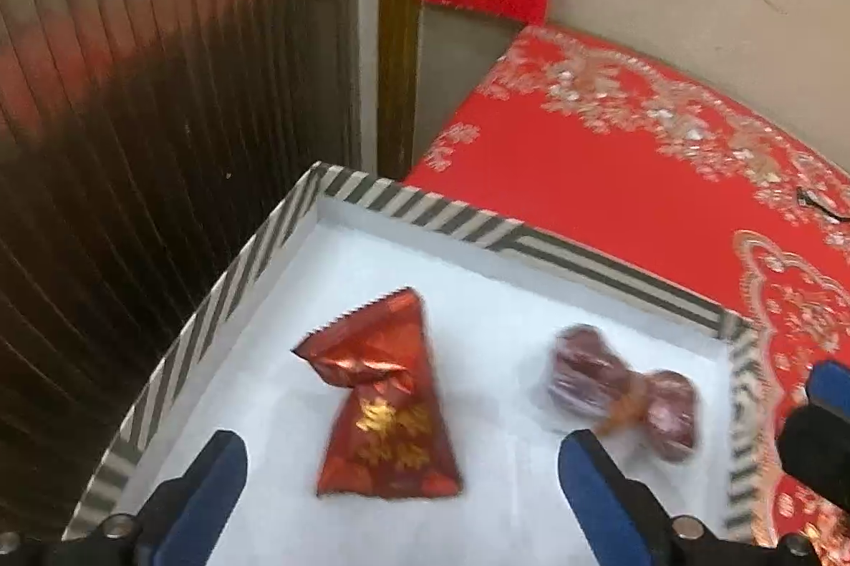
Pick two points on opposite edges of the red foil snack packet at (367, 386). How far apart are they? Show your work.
Real span ≈ 7.0 cm
Edge pixels: (351, 312), (392, 500)
Span in the image = sqrt((392 - 351)^2 + (500 - 312)^2) = 192 px
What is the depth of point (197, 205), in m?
0.363
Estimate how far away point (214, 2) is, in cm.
26.6
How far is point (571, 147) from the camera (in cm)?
28.3
